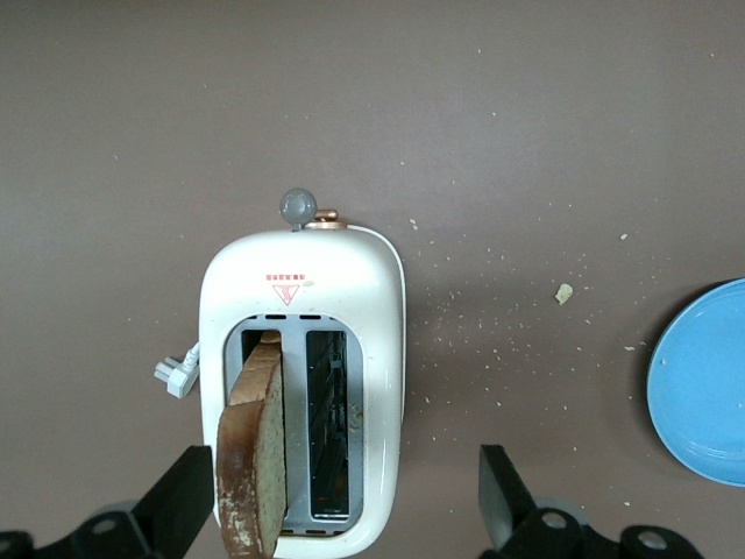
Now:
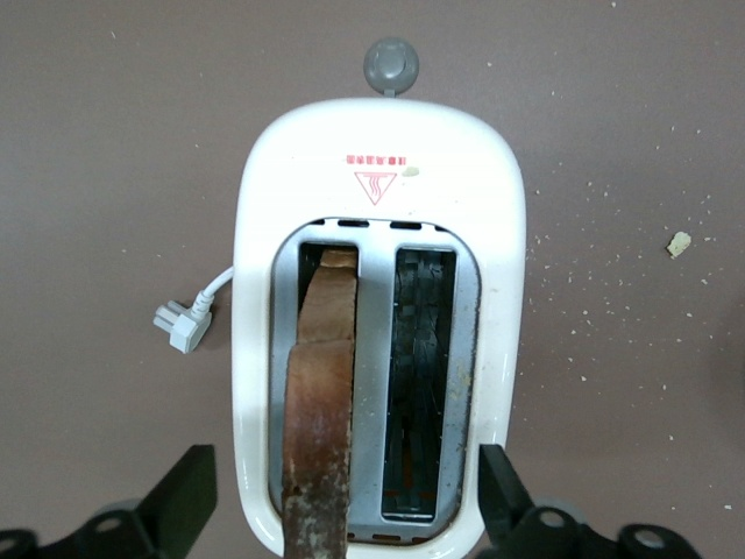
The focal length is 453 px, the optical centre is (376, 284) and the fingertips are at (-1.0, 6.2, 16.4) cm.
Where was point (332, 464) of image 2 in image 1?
[244, 479]
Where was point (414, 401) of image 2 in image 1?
[333, 434]
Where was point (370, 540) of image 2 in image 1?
[304, 534]
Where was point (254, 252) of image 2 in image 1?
[211, 338]
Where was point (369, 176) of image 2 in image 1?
[282, 287]
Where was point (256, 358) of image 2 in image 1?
[216, 409]
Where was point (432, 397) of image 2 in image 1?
[344, 430]
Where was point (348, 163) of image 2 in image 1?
[267, 280]
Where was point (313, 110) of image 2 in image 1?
[244, 244]
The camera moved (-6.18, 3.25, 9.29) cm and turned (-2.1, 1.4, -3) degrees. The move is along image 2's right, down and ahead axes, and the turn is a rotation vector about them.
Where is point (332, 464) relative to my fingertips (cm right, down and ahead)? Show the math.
In image 1: (244, 479)
Lens distortion: small
Corrected for the turn = (244, 479) rotated by (2.1, -1.4, 3) degrees = (224, 454)
Parallax in x = 224 - 332 = -108 px
Pixels from centre = 224 - 376 = -152 px
Depth = (focal length × move right - pixels from centre × move ahead) / parallax = (453 × (-6.18) - (-152) × 9.29) / (-108) = (-2799.54 - (-1412.08)) / (-108) = -1387.46 / (-108) = 12.8 cm
Right of the camera = (x - centre x) × depth / focal length = (332 - 376) × 12.8 / 453 = -1.2 cm
Down from the camera = (y - centre y) × depth / focal length = (464 - 284) × 12.8 / 453 = 5.1 cm
From the fingertips = (right, down, depth) - fingertips = (-1.2, 5.1, 12.8) - (-1.0, 6.2, 16.4) = (-0.2, -1.1, -3.6) cm
Between the fingers? maybe
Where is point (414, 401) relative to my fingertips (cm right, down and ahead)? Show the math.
In image 1: (333, 434)
Lens distortion: small
Corrected for the turn = (333, 434) rotated by (2.1, -1.4, 3) degrees = (315, 413)
Parallax in x = 315 - 414 = -99 px
Pixels from centre = 315 - 376 = -61 px
Depth = (focal length × move right - pixels from centre × move ahead) / parallax = (453 × (-6.18) - (-61) × 9.29) / (-99) = (-2799.54 - (-566.69)) / (-99) = -2232.85 / (-99) = 22.6 cm
Right of the camera = (x - centre x) × depth / focal length = (414 - 376) × 22.6 / 453 = 1.9 cm
Down from the camera = (y - centre y) × depth / focal length = (401 - 284) × 22.6 / 453 = 5.8 cm
From the fingertips = (right, down, depth) - fingertips = (1.9, 5.8, 22.6) - (-1.0, 6.2, 16.4) = (2.9, -0.4, 6.2) cm
Between the fingers? no
